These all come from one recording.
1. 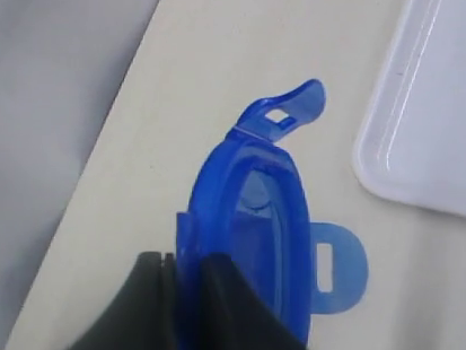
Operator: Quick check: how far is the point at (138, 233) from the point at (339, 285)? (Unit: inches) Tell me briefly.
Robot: Roughly 6.5 inches.
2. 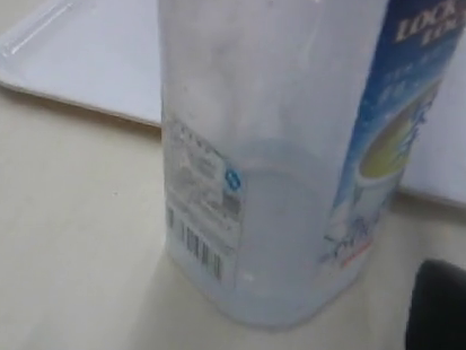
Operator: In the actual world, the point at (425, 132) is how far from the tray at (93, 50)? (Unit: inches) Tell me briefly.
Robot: Looks like 6.7 inches.
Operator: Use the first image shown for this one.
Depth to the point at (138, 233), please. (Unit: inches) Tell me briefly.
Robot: It's about 16.9 inches away.
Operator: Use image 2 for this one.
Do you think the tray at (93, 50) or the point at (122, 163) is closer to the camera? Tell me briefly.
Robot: The closer one is the point at (122, 163).
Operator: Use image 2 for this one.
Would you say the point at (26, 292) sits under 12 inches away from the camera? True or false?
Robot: true
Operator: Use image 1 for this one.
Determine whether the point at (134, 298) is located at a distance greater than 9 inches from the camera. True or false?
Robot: false
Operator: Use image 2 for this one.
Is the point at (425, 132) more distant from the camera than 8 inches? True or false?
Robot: true
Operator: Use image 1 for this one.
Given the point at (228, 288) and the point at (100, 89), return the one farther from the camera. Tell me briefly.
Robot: The point at (100, 89) is further away.
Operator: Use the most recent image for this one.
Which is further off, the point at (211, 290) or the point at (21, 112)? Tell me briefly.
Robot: The point at (21, 112), it's more distant.
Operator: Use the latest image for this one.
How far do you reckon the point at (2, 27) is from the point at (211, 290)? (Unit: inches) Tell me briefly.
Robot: 8.4 inches or so.
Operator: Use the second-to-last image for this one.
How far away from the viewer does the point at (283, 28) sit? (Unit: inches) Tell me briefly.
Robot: I'd estimate 17.2 inches.
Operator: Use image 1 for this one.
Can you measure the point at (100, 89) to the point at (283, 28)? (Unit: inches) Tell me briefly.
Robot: My estimate is 6.8 inches.
